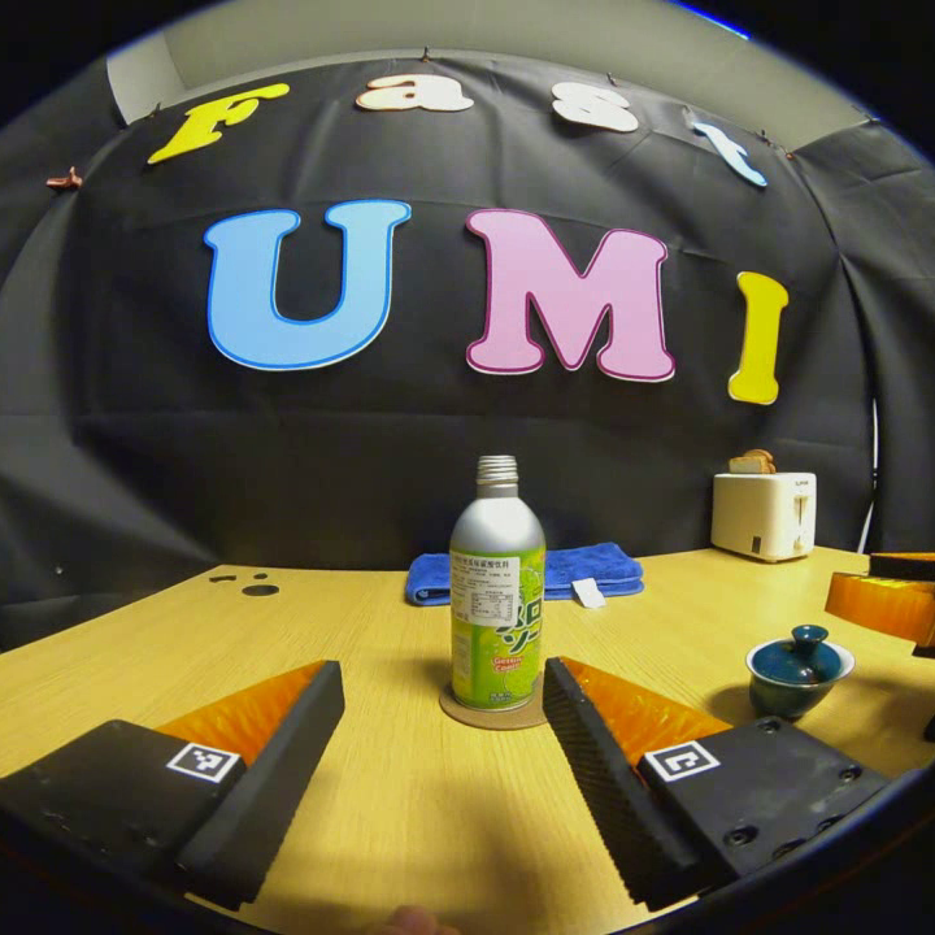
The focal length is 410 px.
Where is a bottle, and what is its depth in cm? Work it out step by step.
Position in the image: (499, 547)
Edge pixels: (451, 583), (544, 583)
Size in the image = 544 - 451 = 93 px
True size ~ 6.2 cm
Distance from the camera = focal length * true size / size in the image = 410 * 6.2 / 93 = 27.3 cm
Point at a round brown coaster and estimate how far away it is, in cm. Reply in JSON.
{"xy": [516, 718], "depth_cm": 24.4}
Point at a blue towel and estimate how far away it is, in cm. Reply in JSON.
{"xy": [596, 562], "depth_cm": 59.5}
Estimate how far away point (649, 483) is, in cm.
67.3
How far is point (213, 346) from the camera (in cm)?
54.3
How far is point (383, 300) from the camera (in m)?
0.550
